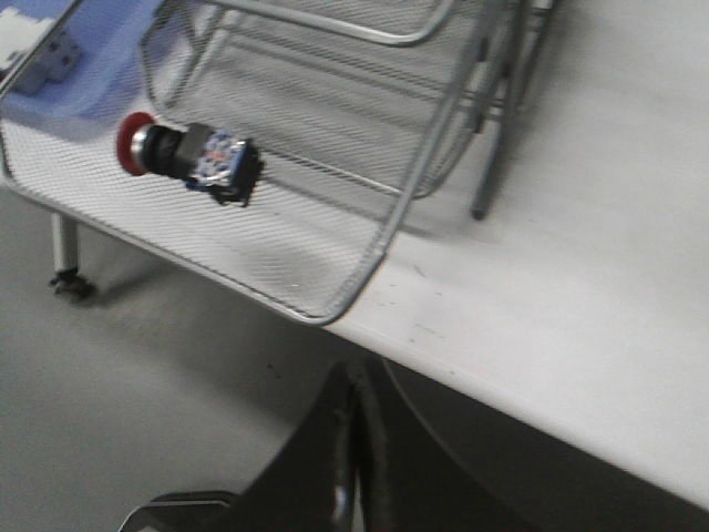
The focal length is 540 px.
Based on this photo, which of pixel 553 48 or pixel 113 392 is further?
pixel 113 392

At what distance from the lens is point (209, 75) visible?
0.489m

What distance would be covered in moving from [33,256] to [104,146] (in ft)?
3.584

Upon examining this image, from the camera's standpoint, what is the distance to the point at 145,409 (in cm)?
117.5

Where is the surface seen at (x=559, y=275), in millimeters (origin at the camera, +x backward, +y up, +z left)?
(-364, -15, -139)

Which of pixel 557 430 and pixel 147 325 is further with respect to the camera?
pixel 147 325

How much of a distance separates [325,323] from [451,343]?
124 mm

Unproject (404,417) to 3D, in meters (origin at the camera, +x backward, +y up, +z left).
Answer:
(-0.086, -0.026, -0.008)

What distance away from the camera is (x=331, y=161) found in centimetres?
43.1

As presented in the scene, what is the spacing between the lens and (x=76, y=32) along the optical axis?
54.0cm

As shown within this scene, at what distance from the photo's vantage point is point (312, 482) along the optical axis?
70mm

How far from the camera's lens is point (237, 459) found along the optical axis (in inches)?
43.33

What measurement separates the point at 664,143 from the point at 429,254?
18.8 centimetres

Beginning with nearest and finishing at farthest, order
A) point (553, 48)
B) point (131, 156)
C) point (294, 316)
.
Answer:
point (294, 316), point (131, 156), point (553, 48)

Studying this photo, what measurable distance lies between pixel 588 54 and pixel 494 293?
0.222 m

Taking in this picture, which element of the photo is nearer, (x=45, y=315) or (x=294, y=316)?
(x=294, y=316)

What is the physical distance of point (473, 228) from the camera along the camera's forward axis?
0.389 metres

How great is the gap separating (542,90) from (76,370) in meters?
1.178

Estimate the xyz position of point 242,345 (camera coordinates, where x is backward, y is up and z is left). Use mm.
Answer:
(-1204, -203, 240)

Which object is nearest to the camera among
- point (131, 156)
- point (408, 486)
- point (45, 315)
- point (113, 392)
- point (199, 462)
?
point (408, 486)

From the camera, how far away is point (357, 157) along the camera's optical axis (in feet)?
1.404

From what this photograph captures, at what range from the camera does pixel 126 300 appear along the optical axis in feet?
4.250

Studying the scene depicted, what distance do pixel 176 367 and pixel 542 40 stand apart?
1.032m
